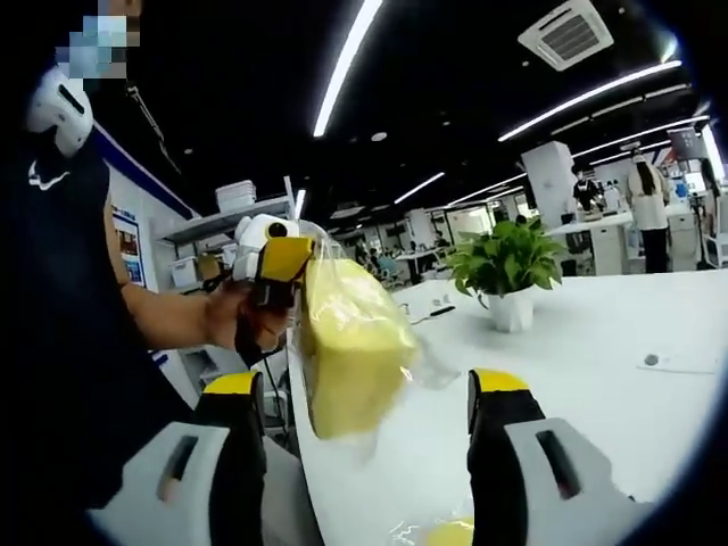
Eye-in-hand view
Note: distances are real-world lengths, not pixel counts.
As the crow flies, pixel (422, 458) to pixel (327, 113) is 282.4 cm.
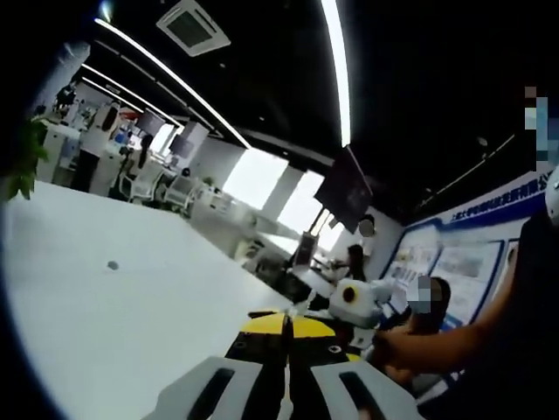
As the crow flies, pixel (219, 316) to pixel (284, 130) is 425.7 cm.
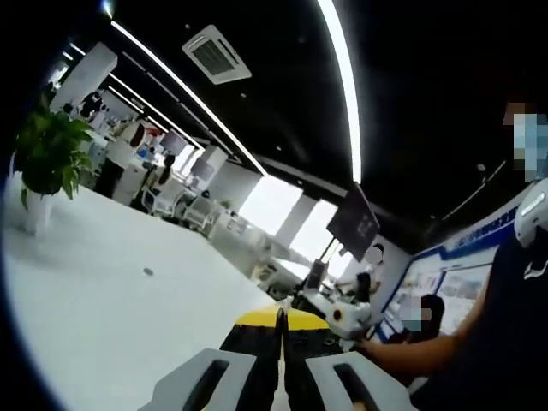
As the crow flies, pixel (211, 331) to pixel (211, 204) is 318.5 cm.
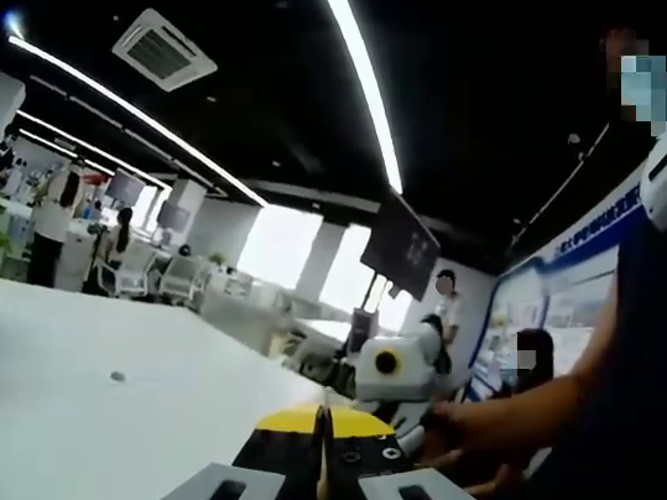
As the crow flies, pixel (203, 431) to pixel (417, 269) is 117.0 cm.
